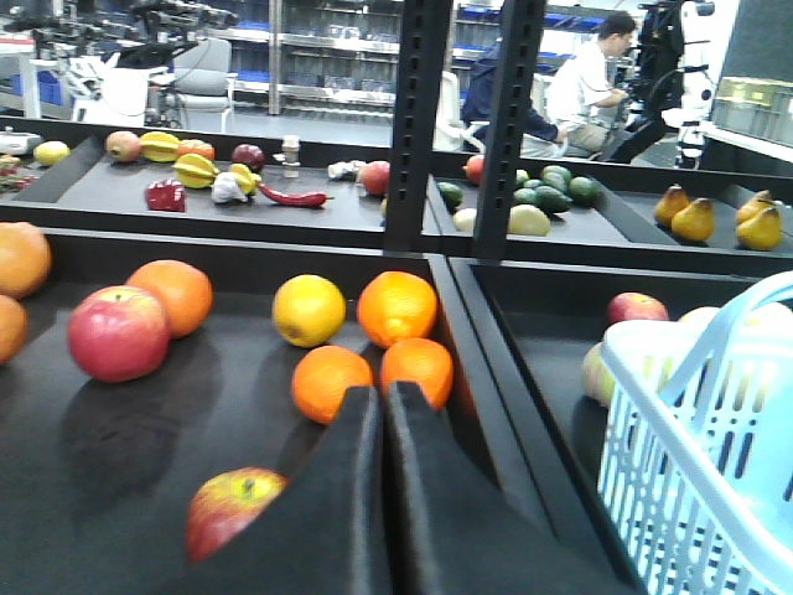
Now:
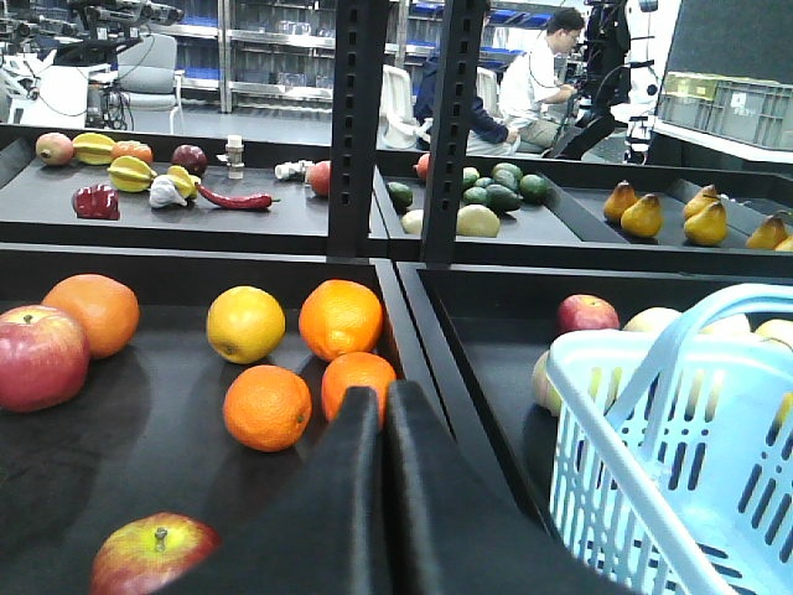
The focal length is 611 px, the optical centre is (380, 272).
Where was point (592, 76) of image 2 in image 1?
[645, 80]
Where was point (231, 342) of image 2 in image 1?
[295, 326]
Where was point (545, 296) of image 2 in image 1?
[595, 294]
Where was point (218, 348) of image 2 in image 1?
[283, 332]
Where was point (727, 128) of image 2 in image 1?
[784, 134]
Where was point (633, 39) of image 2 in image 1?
[688, 43]
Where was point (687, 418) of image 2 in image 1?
[735, 408]
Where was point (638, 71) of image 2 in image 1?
[692, 75]
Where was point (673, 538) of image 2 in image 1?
[720, 499]
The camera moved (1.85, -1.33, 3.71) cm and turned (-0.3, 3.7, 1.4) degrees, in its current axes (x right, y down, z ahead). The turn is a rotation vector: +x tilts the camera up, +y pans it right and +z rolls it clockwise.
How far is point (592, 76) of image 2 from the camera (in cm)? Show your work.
Same point in image 1: (645, 80)
Lens distortion: small
Corrected for the turn = (645, 80) rotated by (0.3, -3.7, -1.4) degrees = (595, 76)
Parallax in x = 595 - 592 = 3 px, too small to triangulate
Depth: about 252.2 cm
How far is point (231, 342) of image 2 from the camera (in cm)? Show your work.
Same point in image 1: (295, 326)
Lens distortion: small
Corrected for the turn = (295, 326) rotated by (0.3, -3.7, -1.4) degrees = (256, 326)
Parallax in x = 256 - 231 = 25 px
Pixels from centre = 256 - 380 = -124 px
Depth = (focal length * move right - pixels from centre * move ahead) / parallax = (611 * 1.85 - (-124) * 3.71) / 25 = (1130.35 - (-460.04)) / 25 = 1590.39 / 25 = 63.6 cm
